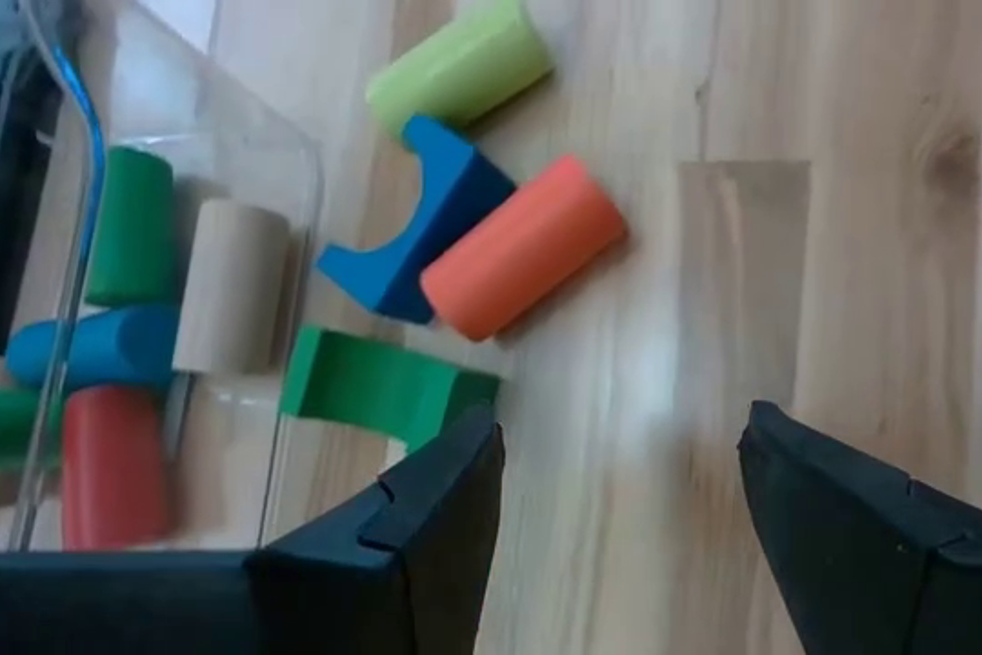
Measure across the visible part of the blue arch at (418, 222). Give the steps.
Real size ≈ 6.0 cm
Edge pixels: (362, 307), (470, 145)
Size in pixels = √((470 − 362)² + (307 − 145)²) = 195 px
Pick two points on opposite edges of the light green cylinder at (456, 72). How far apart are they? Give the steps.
Real size ≈ 3.0 cm
Edge pixels: (432, 34), (484, 116)
Size in pixels = √((484 − 432)² + (116 − 34)²) = 97 px
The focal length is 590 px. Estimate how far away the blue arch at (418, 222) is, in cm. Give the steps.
Depth = focal length × real size / size in pixels = 590 × 6.0 / 195 = 18.2 cm
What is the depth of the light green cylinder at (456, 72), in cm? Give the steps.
Depth = focal length × real size / size in pixels = 590 × 3.0 / 97 = 18.2 cm
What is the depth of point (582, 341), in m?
0.189
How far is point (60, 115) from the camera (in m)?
0.297
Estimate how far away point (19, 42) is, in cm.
29.1
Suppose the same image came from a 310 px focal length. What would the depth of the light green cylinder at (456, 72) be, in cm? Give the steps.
Depth = focal length × real size / size in pixels = 310 × 3.0 / 97 = 9.6 cm
